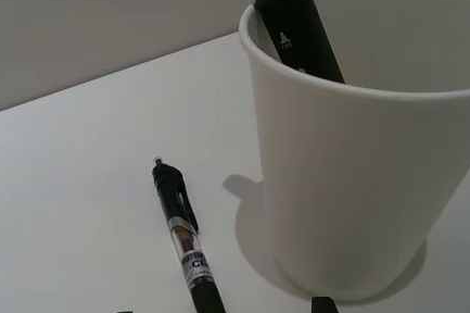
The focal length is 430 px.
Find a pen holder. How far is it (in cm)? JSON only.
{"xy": [365, 157], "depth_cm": 11.7}
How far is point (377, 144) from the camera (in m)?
0.11
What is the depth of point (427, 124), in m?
0.10
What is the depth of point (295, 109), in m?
0.12
